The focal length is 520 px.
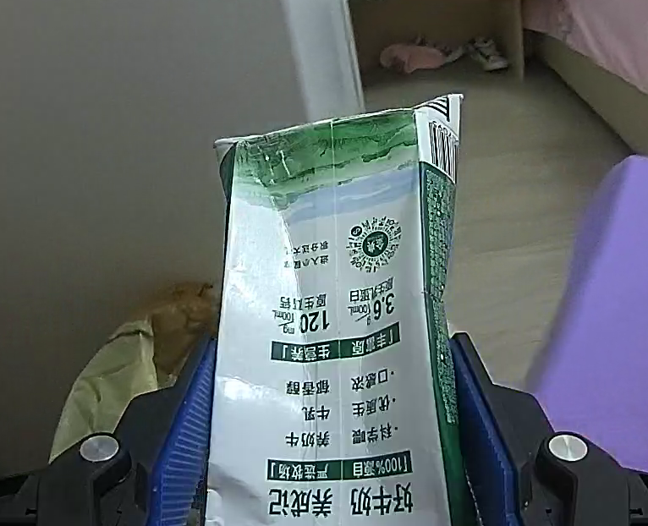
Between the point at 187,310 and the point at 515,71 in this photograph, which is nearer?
the point at 187,310

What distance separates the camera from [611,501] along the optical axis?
0.06m

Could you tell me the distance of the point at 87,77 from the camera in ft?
0.76

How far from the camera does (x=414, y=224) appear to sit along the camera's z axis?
12.0 centimetres

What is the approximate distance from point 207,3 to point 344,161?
13.0 centimetres

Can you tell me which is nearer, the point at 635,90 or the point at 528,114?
the point at 635,90

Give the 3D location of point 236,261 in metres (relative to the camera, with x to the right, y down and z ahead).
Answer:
(-0.022, 0.000, 0.129)

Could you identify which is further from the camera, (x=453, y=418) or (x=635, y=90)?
(x=635, y=90)

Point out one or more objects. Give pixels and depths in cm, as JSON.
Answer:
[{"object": "bag", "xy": [112, 377], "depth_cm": 26.8}]

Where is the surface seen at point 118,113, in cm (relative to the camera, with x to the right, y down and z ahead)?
(-10.5, -7.4, 24.5)

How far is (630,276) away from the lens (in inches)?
10.48

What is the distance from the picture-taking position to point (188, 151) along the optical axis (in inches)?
10.25

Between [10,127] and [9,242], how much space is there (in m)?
0.09

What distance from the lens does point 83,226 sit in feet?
0.95

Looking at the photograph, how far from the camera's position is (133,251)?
11.85 inches

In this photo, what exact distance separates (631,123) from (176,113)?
4.041ft

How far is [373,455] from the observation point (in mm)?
101
